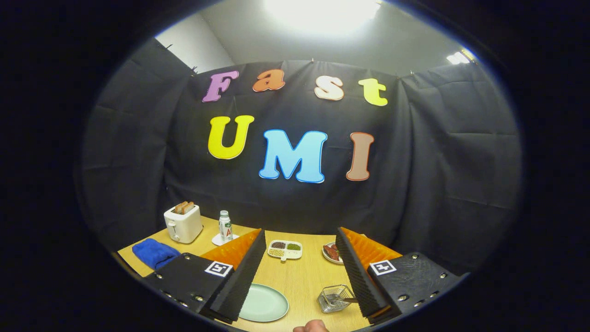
Give the depth of the surface at <239, 88> relative to the camera. Answer: Roughly 31.2 in.
What distance separates the surface at <309, 114> from the camera? Answer: Roughly 30.8 in.
Is the surface at <222, 265> or is the surface at <332, 65> the farther one from the camera? Answer: The surface at <332, 65>.
Would you say the surface at <392, 214> lies more than 20 in from where the camera is? Return a boolean. Answer: True
The surface at <353, 216> is how far from the camera? Answer: Roughly 31.5 in.
Kindly provide the distance between the surface at <419, 226> and the surface at <353, 216>. Answer: Roughly 17.8 in.
I need the actual distance from the surface at <222, 265> to the surface at <392, 214>, not the on-screen one. Answer: Roughly 38.4 in.
Please tell me the depth of the surface at <419, 226> as seen from the camera. Answer: Roughly 24.8 in.
